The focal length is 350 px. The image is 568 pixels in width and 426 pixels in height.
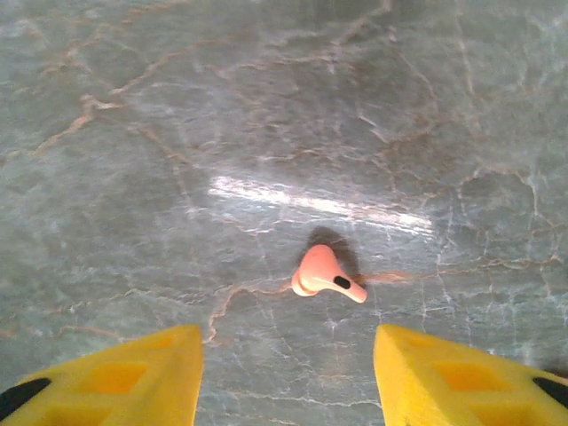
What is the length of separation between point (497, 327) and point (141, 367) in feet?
0.441

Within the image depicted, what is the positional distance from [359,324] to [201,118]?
107 mm

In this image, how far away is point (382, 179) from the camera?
0.117 metres

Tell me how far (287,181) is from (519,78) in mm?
75

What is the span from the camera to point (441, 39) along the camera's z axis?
9.4 cm

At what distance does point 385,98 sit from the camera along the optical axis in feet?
0.343

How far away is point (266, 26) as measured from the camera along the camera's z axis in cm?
10.1

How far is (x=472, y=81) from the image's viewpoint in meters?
0.098

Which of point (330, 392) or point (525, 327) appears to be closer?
point (525, 327)

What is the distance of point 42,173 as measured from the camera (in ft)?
0.474

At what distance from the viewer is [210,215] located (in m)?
0.138

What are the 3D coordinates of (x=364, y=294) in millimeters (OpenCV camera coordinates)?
(31, 33, 138)

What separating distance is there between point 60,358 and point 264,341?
14.1cm

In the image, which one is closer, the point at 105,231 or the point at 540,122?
the point at 540,122

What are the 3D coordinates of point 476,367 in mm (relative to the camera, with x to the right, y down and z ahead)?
(38, 32, 70)

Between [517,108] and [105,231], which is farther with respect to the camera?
[105,231]

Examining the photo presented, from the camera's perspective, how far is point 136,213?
14.5 centimetres

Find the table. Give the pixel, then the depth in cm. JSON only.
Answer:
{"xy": [133, 133], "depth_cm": 12.7}
